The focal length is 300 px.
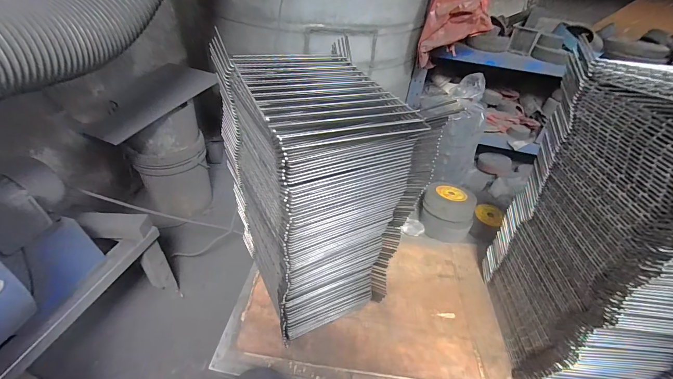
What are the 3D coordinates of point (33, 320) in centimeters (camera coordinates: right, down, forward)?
(-69.1, 29.9, 69.1)

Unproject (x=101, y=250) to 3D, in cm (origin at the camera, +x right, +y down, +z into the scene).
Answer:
(-67.3, 17.4, 87.0)

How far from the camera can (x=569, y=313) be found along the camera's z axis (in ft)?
1.60

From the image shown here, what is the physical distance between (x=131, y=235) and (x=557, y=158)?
1.11 metres

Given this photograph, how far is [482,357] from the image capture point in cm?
61.2

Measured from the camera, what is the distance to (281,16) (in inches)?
48.50

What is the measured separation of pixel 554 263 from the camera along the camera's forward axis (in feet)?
1.74

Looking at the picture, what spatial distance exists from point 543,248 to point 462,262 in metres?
0.26

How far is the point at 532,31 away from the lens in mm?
1536

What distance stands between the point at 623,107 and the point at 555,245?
24.3cm

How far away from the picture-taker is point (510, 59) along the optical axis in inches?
62.59

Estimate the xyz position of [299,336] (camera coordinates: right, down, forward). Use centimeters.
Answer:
(-7.4, 29.4, 60.9)

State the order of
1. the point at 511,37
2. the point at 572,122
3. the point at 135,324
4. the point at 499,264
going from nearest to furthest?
the point at 572,122 → the point at 499,264 → the point at 135,324 → the point at 511,37

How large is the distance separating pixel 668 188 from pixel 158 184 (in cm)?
150.7

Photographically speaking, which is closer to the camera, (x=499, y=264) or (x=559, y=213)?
(x=559, y=213)

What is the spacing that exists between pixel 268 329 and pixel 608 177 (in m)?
0.64

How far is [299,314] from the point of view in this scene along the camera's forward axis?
56.2 centimetres

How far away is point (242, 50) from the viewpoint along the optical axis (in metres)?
1.33

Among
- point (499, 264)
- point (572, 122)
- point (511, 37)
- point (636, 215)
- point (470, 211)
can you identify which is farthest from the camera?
point (511, 37)

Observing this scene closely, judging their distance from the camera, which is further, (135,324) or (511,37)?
(511,37)

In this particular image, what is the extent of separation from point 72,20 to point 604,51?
2.07m

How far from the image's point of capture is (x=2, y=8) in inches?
21.24

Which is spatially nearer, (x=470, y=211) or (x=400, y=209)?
(x=400, y=209)
